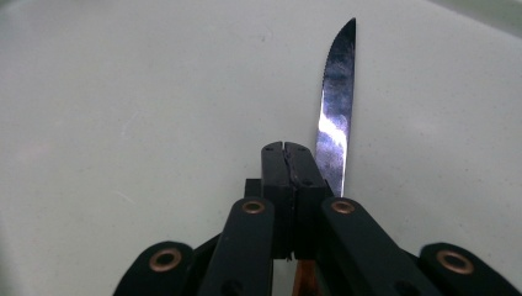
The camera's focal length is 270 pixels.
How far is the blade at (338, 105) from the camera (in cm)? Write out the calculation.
Physical size ~ 1.5 cm
Edge pixels: (321, 104), (352, 107)
Size in pixels = sqrt((352 - 321)**2 + (107 - 104)**2) = 31 px
Distance = focal length * physical size / size in pixels = 270 * 1.5 / 31 = 13.1 cm
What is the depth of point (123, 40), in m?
0.18
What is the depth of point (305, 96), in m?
0.14
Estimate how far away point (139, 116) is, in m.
0.15
